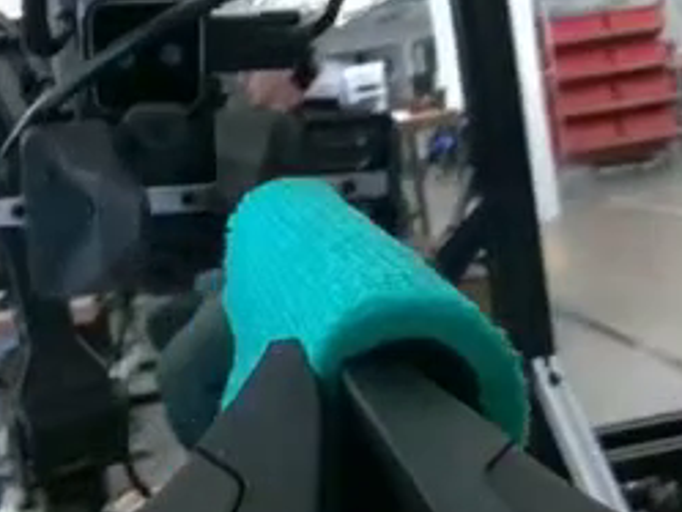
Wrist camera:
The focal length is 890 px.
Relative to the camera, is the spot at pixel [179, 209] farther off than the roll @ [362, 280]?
Yes
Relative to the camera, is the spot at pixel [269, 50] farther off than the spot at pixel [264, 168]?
Yes
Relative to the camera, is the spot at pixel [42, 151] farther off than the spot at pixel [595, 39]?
No
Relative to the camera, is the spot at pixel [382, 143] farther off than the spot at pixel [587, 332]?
No
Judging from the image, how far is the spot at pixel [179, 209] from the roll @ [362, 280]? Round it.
22cm
